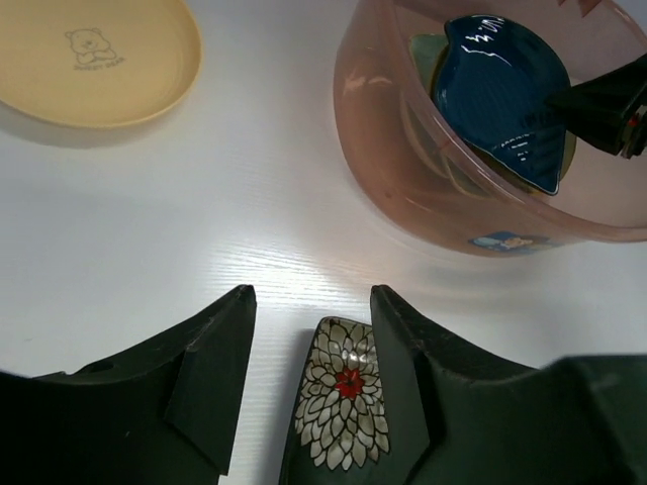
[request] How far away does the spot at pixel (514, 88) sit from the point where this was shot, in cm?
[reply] 41.9 cm.
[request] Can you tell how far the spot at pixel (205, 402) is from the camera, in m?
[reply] 0.088 m.
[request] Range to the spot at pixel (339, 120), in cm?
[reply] 43.4 cm.
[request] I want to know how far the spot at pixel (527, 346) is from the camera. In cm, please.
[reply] 46.5 cm.
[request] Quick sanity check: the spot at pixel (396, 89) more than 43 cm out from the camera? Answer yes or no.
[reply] No.
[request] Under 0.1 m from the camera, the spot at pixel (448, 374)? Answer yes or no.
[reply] Yes.
